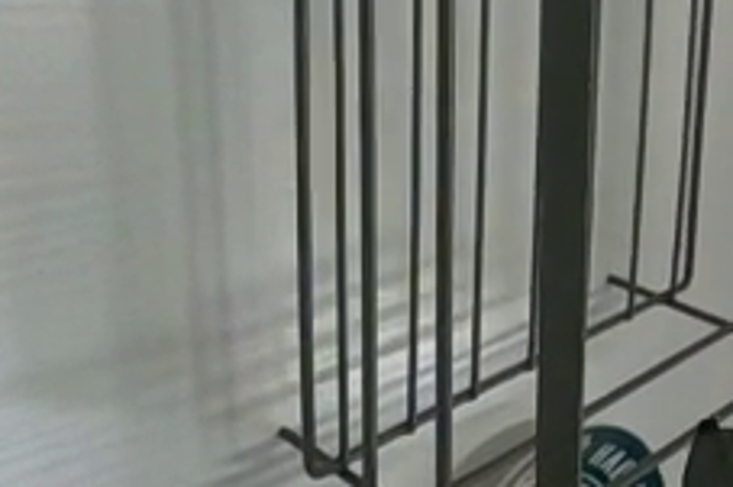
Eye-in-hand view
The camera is 23.1 centimeters above the table.
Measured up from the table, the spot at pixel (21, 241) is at 0.0 centimeters.
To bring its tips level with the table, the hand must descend 13.4 centimeters.
